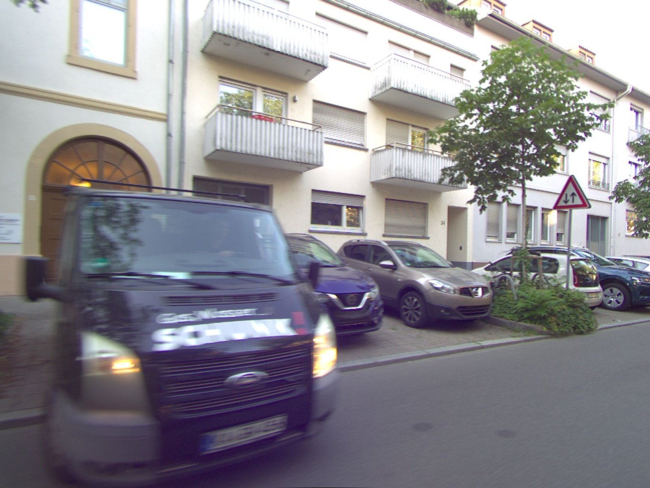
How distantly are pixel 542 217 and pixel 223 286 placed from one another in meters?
20.9

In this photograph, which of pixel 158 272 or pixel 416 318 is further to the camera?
pixel 416 318

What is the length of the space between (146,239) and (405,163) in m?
10.4

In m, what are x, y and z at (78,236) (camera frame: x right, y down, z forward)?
(-1.81, -0.05, 2.95)

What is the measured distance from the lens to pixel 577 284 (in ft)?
32.1

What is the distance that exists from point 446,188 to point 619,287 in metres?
6.80

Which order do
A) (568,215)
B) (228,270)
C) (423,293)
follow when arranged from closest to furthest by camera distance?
(228,270) → (423,293) → (568,215)

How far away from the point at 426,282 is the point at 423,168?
23.2 ft

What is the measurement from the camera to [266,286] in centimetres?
303

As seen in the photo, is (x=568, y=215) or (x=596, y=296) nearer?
(x=596, y=296)

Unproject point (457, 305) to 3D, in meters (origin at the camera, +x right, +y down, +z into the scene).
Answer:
(2.48, 1.10, 7.47)

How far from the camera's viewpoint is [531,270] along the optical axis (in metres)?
10.5

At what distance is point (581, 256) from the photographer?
410 inches

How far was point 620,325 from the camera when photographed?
28.8ft

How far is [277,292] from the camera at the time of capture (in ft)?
9.74

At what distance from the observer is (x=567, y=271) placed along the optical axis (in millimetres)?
9843

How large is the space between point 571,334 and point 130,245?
25.4ft

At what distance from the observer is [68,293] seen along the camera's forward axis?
248 centimetres

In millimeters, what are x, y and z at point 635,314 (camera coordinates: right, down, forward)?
(7898, 1709, 10128)

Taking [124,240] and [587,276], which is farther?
[587,276]

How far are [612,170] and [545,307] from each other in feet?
66.0

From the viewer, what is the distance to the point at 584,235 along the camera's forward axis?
2193cm

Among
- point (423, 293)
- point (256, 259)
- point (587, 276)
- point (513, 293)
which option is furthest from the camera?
point (587, 276)
